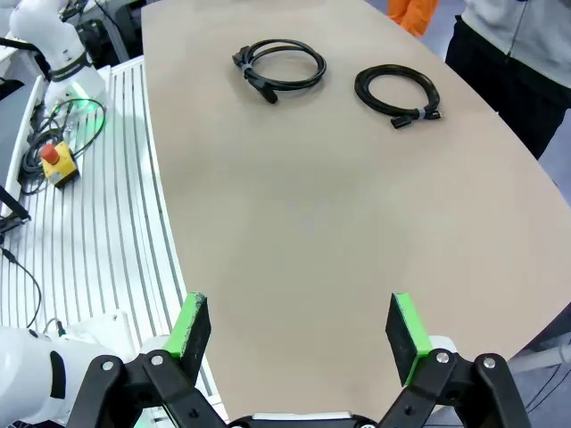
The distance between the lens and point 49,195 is 63.4 cm.
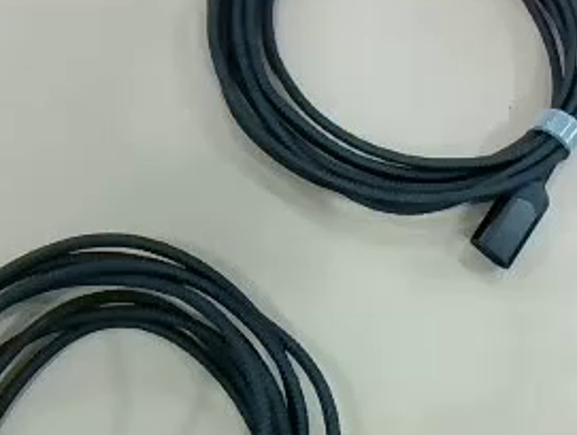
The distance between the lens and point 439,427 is 25.2 cm.
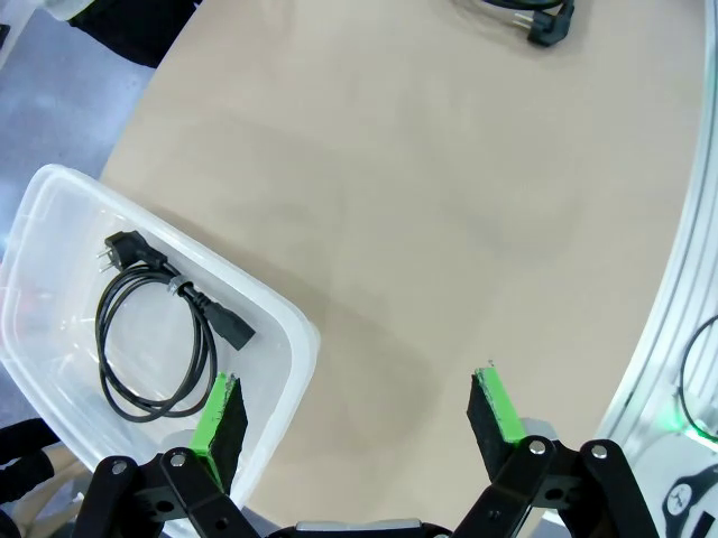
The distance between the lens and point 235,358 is 36.0 cm.
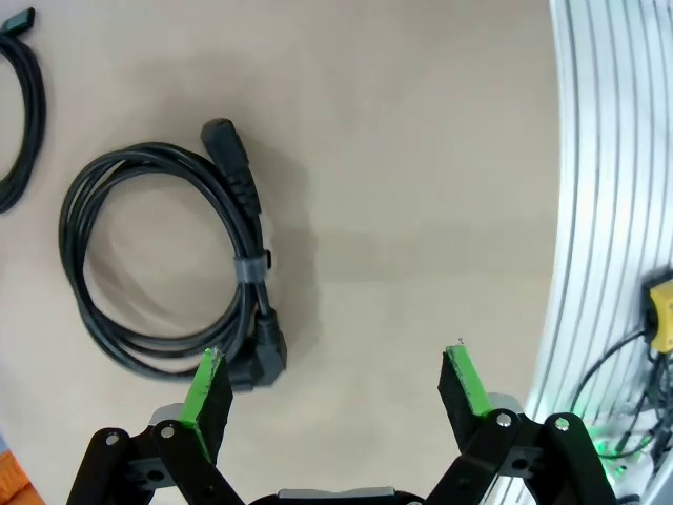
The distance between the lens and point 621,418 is 43.4 cm.
